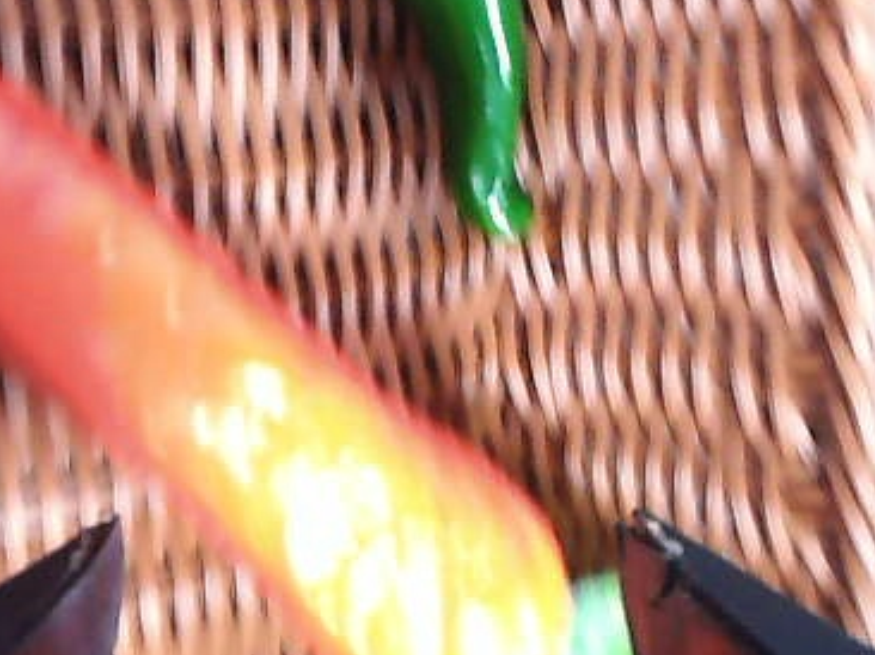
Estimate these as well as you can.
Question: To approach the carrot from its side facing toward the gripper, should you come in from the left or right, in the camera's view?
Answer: Right.

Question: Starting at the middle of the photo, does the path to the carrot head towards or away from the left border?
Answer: Towards.

